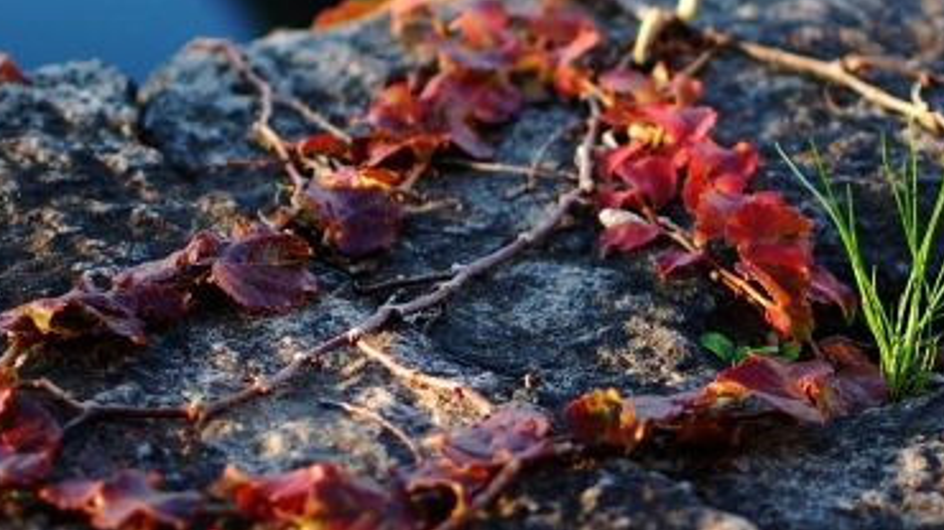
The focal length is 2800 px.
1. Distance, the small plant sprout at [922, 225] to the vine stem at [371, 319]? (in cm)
14.8 cm.
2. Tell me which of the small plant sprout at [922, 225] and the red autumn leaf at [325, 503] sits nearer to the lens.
The red autumn leaf.
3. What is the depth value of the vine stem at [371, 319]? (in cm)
61.4 cm.
